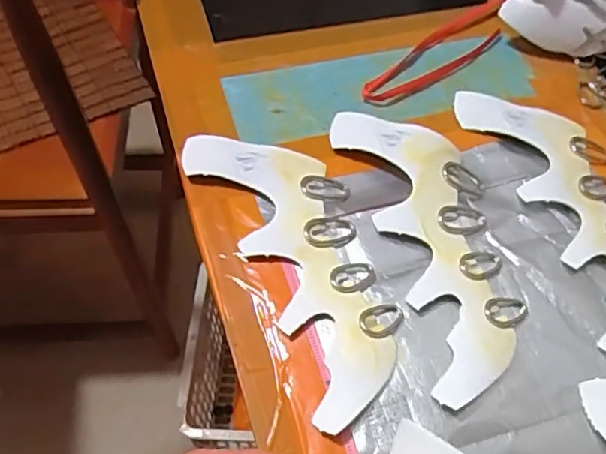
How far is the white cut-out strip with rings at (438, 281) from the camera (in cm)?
38.0
